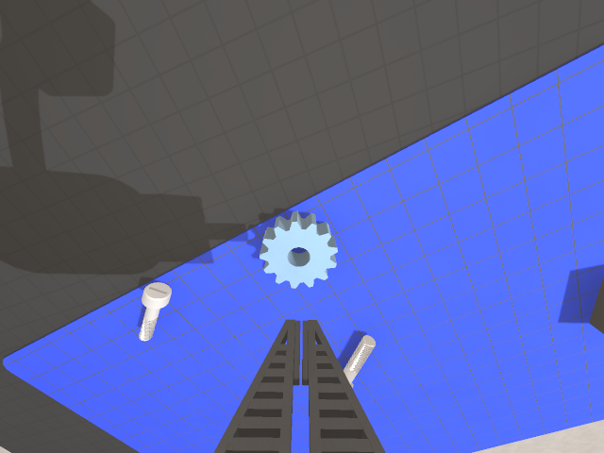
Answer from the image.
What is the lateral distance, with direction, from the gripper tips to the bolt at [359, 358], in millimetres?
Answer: Something like 50 millimetres to the right.
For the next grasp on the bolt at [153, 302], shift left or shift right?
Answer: Left, that's it.
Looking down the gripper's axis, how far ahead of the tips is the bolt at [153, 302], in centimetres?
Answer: Around 5.7 centimetres to go.
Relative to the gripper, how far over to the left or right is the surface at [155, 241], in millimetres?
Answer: My estimate is 109 millimetres to the left.
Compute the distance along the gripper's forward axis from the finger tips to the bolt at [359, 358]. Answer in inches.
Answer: 2.4 inches in the pointing direction.
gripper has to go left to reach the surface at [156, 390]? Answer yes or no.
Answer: yes
